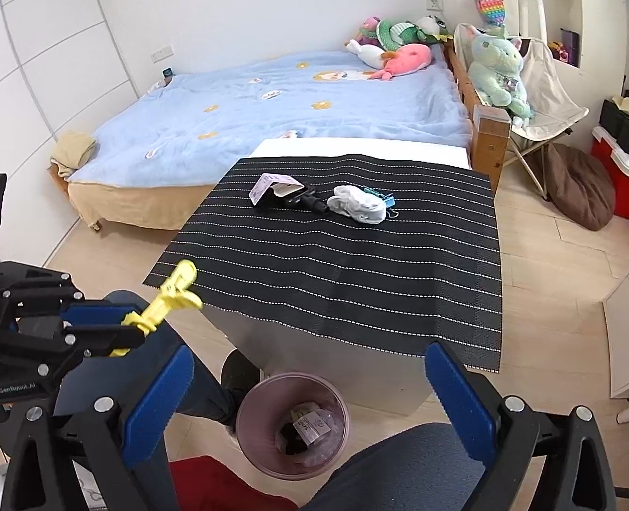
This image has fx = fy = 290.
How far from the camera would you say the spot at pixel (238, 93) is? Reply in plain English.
I'd say 45.1 inches.
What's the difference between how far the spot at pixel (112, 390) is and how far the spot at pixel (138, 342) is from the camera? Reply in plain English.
Looks like 3.4 inches.
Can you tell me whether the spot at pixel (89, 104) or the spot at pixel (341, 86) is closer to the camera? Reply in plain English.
The spot at pixel (341, 86), it seems.
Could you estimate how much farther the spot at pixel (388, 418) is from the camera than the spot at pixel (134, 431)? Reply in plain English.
21.4 inches farther.
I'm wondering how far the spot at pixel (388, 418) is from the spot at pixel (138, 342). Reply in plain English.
approx 25.1 inches
